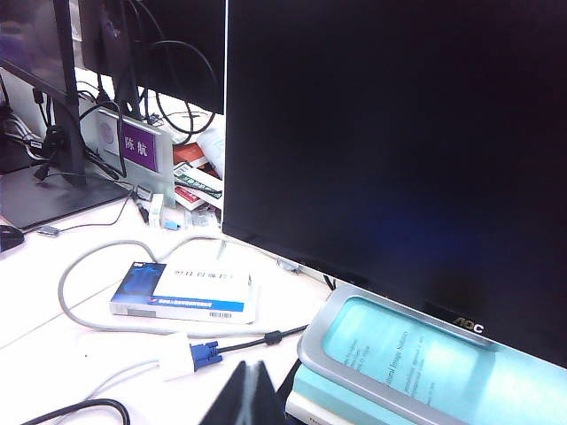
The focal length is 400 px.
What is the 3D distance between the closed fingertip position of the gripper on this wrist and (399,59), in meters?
0.271

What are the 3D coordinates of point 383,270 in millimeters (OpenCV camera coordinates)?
(90, 57, 383)

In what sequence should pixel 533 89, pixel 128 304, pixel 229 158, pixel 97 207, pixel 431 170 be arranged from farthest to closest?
1. pixel 97 207
2. pixel 128 304
3. pixel 229 158
4. pixel 431 170
5. pixel 533 89

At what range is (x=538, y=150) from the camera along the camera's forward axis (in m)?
0.287

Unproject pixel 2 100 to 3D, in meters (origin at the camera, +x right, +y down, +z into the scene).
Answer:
(-0.714, -0.276, 1.003)

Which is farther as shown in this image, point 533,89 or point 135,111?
point 135,111

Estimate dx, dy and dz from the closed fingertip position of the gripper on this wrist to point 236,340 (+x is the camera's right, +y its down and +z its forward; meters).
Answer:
(-0.064, 0.143, 0.467)

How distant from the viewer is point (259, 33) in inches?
13.43

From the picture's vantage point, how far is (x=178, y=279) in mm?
625

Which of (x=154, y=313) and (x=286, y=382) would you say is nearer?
(x=286, y=382)

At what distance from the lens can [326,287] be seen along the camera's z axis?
680mm

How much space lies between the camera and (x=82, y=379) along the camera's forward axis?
0.486 metres

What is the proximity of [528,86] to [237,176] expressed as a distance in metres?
0.262

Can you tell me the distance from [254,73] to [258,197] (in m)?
0.122

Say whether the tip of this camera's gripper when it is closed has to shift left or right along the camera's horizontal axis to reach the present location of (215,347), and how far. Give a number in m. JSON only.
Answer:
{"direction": "left", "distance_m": 0.088}

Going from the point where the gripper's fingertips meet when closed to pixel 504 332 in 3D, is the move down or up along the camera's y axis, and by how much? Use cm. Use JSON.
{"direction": "down", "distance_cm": 6.9}

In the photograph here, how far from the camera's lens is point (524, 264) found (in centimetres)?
32.2

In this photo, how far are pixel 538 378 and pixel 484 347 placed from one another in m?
0.058

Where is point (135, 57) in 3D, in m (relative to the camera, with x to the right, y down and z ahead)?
(-0.318, -0.320, 0.840)

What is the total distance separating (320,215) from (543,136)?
191 millimetres

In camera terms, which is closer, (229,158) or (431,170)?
(431,170)

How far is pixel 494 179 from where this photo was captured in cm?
30.8

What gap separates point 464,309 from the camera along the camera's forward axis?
14.24 inches

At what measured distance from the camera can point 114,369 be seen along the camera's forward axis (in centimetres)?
50.3

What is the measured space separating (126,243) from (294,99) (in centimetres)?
49.4

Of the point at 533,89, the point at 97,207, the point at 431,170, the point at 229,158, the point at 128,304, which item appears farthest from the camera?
the point at 97,207

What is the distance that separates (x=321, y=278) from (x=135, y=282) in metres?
0.300
